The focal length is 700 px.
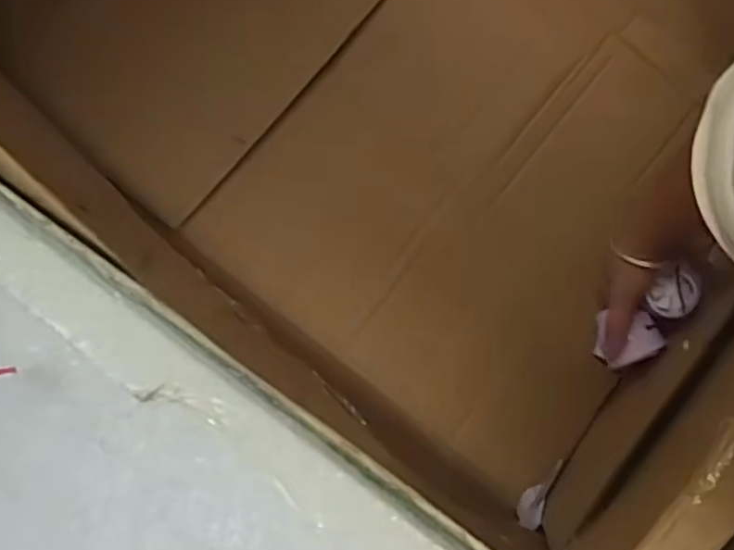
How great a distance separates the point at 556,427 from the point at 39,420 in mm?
561

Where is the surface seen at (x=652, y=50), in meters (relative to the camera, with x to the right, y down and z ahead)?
(0.288, -0.226, 0.685)

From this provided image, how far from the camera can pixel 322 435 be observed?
0.628 feet

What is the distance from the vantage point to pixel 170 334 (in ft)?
0.66

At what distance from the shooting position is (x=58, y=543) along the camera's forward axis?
17.8cm

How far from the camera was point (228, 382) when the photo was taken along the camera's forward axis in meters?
0.19

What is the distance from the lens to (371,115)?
0.68m

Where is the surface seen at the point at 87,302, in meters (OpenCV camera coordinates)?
(-0.078, 0.008, 0.205)

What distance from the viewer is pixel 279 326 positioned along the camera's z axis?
2.128ft

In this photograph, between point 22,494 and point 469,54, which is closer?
point 22,494

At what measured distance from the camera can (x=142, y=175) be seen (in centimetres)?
63.9

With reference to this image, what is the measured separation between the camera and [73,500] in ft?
0.60

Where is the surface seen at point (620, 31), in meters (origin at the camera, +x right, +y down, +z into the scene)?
(0.253, -0.243, 0.684)

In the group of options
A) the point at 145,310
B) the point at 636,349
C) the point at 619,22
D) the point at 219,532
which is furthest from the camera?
the point at 619,22

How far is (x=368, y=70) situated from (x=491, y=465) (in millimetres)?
397

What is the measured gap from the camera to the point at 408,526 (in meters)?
0.18

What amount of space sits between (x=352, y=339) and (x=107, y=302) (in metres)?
0.46

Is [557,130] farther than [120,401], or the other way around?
[557,130]

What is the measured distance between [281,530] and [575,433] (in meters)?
0.56

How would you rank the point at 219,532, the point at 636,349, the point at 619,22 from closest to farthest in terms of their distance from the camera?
the point at 219,532 → the point at 636,349 → the point at 619,22

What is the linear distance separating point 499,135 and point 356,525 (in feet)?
1.88

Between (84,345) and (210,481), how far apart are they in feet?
0.17

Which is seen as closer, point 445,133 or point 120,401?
point 120,401
